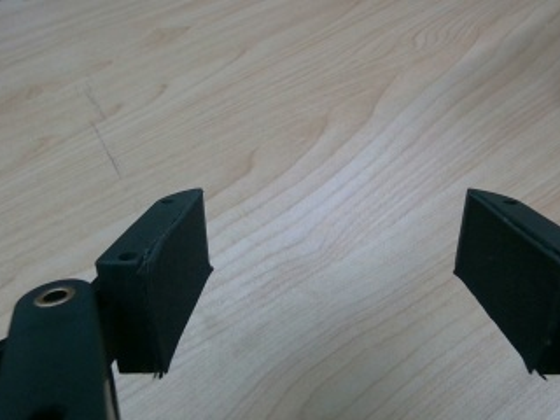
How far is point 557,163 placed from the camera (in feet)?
0.615

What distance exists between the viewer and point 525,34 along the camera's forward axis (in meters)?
0.257

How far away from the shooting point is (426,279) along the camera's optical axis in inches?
6.32

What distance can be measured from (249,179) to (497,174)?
130 millimetres

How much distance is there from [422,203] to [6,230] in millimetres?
215

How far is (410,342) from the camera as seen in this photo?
146mm

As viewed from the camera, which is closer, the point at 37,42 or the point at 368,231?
the point at 368,231

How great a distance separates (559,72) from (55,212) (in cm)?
31.0

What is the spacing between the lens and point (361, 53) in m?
0.264

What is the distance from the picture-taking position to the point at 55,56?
1.010 feet

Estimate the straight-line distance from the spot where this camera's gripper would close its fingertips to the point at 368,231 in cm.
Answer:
7.2

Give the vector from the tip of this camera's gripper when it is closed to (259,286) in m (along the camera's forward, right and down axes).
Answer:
(0.058, -0.025, 0.032)

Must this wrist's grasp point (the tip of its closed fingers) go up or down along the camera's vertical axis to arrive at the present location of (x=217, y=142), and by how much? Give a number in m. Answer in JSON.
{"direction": "up", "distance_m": 0.042}

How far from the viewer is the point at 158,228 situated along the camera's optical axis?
0.085 m

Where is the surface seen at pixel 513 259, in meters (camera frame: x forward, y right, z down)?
(0.080, 0.051, 0.011)

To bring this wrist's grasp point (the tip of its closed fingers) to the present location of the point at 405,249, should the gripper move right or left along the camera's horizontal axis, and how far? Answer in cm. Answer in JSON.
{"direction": "right", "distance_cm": 4.0}

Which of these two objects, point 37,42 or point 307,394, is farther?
point 37,42

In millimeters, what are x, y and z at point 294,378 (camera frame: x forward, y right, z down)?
(144, 6, 64)

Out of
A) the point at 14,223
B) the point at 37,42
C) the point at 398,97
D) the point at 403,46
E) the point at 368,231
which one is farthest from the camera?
the point at 37,42

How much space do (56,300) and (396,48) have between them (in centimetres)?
26.3

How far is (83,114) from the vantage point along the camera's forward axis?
0.259 metres

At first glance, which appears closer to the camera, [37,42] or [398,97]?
[398,97]

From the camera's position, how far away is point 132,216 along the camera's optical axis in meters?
0.201

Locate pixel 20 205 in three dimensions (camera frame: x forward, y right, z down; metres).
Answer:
(0.215, -0.142, -0.002)

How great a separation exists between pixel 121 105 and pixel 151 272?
218 millimetres

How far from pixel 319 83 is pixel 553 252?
0.666 feet

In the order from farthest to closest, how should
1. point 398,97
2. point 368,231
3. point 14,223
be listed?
point 398,97 > point 14,223 > point 368,231
